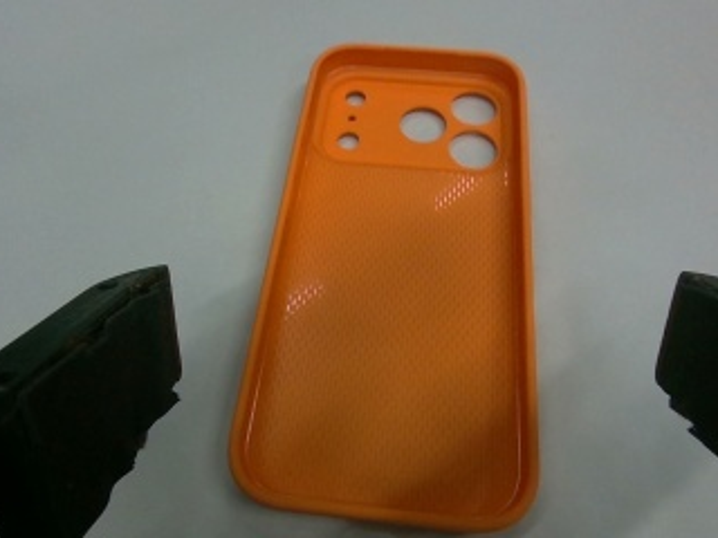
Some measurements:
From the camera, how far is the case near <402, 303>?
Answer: It's roughly 143 millimeters from the lens.
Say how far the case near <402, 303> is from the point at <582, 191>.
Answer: Around 74 millimeters, point to point.
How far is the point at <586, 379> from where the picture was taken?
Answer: Depth: 133 millimeters.
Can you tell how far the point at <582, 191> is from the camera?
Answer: Its depth is about 161 millimeters.
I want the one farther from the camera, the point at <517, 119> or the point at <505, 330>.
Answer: The point at <517, 119> lies farther out.
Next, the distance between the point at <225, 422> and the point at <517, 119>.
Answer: 136 millimeters or so.
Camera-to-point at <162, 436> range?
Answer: Depth: 129 millimeters.
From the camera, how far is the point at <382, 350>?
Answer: That's 137 millimeters.
